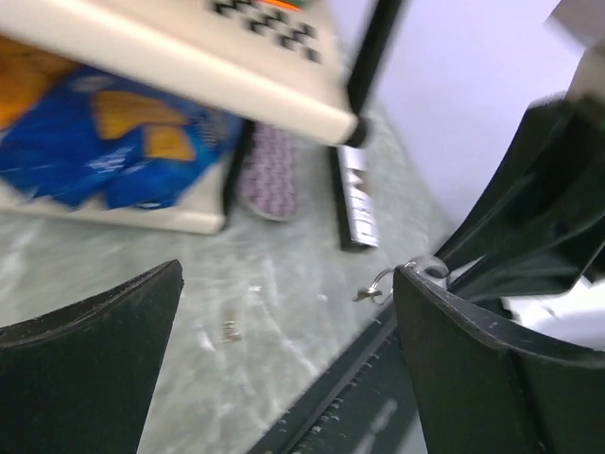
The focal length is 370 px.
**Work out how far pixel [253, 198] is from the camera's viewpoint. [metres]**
Roughly 0.466 m.

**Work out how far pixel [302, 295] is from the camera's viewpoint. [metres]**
Roughly 0.483 m.

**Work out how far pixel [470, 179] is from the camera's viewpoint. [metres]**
Roughly 0.787 m.

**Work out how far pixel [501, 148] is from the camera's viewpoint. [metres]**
Roughly 0.727 m.

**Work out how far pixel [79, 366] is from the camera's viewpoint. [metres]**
Roughly 0.082 m.

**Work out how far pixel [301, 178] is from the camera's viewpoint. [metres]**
Roughly 0.557 m.

